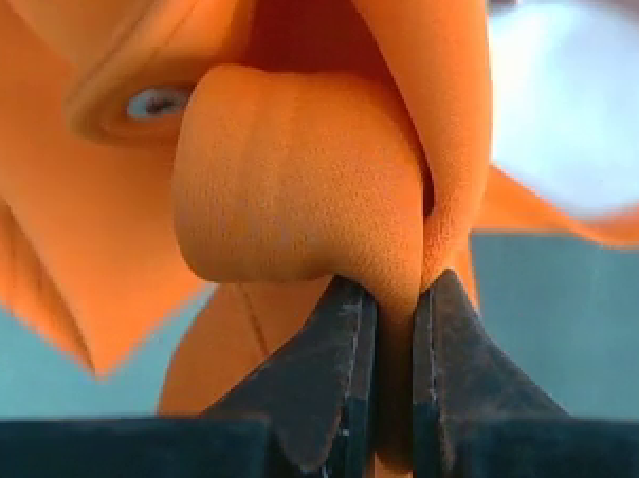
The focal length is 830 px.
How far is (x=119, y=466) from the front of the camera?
0.112 ft

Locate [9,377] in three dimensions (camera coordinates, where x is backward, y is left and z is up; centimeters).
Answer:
(-38.3, 13.5, -6.0)

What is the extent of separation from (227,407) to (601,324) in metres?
0.53

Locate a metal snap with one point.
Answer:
(151, 104)

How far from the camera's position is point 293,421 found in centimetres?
7.9

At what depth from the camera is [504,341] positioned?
0.53 metres

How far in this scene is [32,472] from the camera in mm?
34

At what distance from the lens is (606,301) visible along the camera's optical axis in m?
0.57

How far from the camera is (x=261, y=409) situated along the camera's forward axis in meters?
0.08

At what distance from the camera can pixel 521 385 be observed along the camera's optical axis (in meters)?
0.09

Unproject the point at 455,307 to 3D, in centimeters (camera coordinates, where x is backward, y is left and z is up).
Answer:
(-11.3, -1.9, -0.9)

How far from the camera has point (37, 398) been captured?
390 mm
